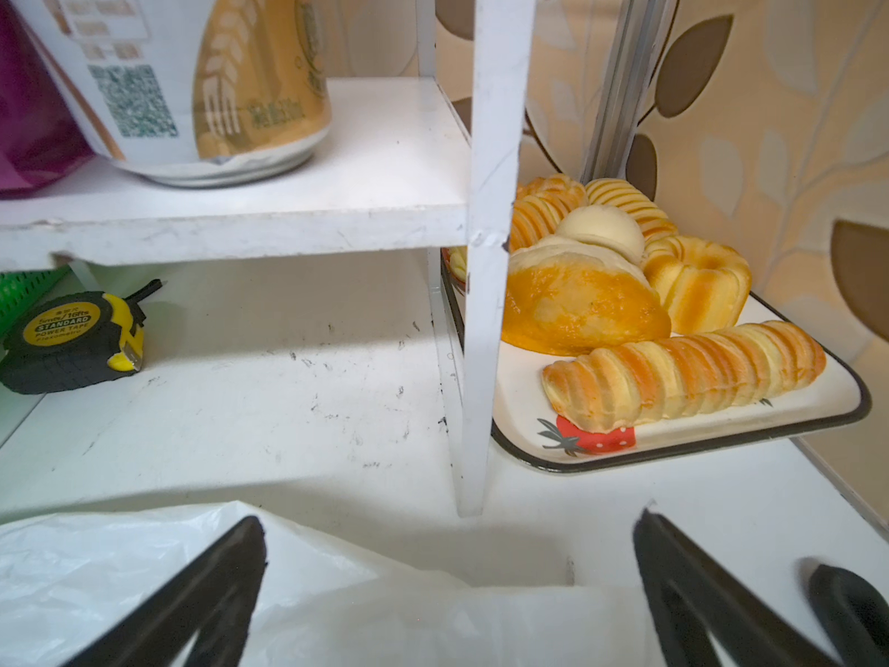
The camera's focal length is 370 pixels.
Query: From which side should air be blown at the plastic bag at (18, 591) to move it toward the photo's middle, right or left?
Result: left
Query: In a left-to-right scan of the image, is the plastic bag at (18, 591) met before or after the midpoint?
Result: before
